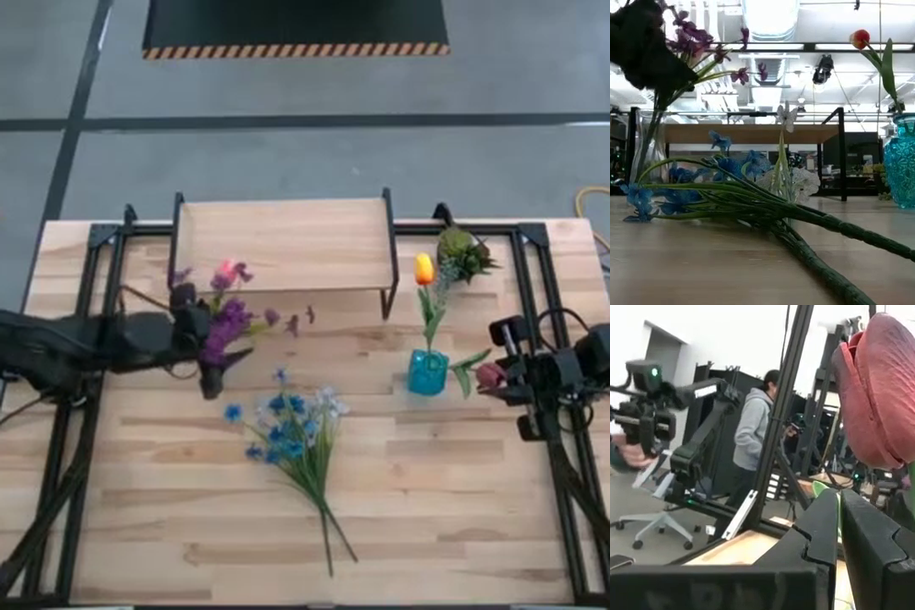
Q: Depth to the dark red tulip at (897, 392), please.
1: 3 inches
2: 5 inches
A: 1
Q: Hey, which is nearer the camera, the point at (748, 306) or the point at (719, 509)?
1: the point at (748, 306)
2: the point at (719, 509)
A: 2
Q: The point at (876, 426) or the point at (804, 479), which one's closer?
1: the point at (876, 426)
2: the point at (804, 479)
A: 1
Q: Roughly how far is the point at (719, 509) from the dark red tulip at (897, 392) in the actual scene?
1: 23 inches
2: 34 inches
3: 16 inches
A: 2
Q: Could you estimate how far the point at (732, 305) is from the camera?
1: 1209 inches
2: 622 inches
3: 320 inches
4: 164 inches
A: 4
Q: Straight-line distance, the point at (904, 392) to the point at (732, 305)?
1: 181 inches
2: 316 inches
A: 1
